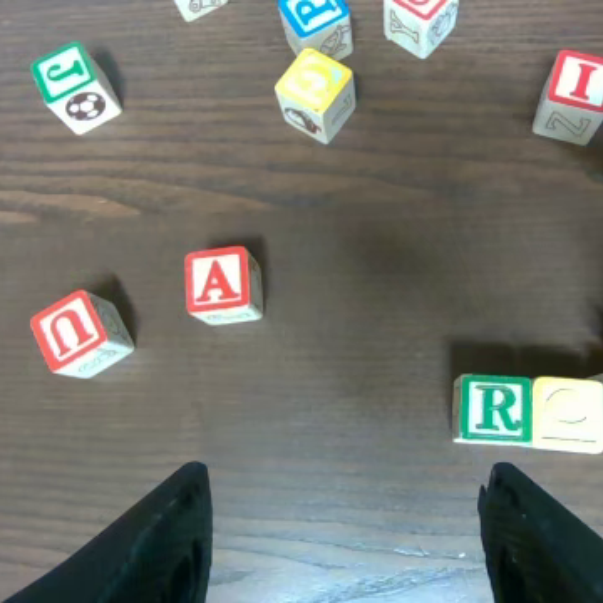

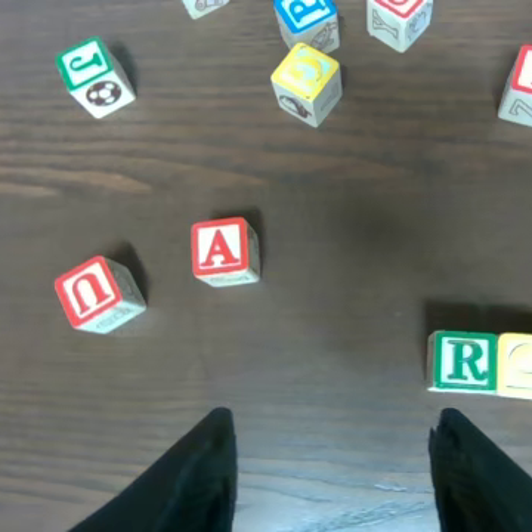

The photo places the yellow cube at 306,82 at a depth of 0.273 meters.
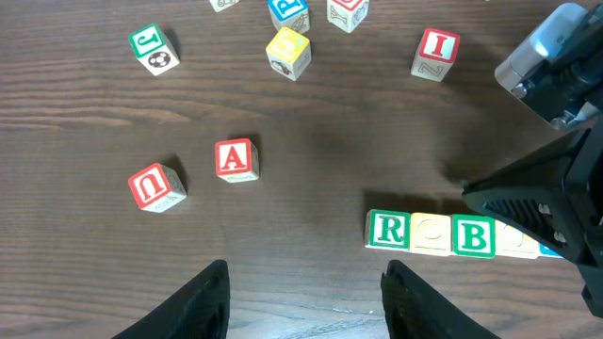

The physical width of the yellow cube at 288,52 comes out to 0.040 meters.
